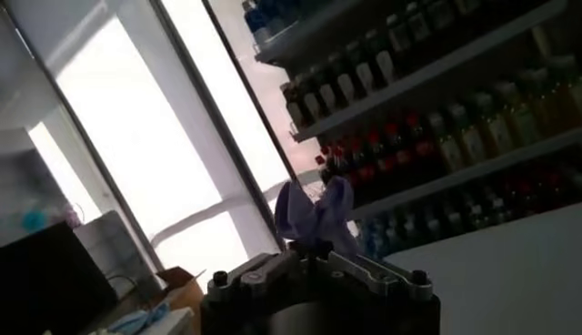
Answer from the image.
[request] I want to know how far the point at (107, 179) is from the camera.
[A] 127 centimetres
[B] 255 centimetres
[C] 509 centimetres
[reply] [B] 255 centimetres
[request] Could you check if the point at (247, 177) is closer to the camera than 400 centimetres?
[A] No
[B] Yes
[reply] [B] Yes
[request] Is the point at (245, 184) in front of the point at (388, 129), as seen from the camera?
[A] No
[B] Yes
[reply] [A] No
[request] How far is the point at (388, 129) away from the point at (278, 164)?
[A] 194 centimetres
[B] 740 centimetres
[C] 379 centimetres
[D] 99 centimetres
[reply] [D] 99 centimetres
[request] Does the gap between the lens and the point at (33, 136) exceed 400 centimetres?
[A] No
[B] Yes
[reply] [A] No
[request] I want to know how far the point at (278, 164) is from the camera.
[A] 196 centimetres
[B] 429 centimetres
[reply] [A] 196 centimetres
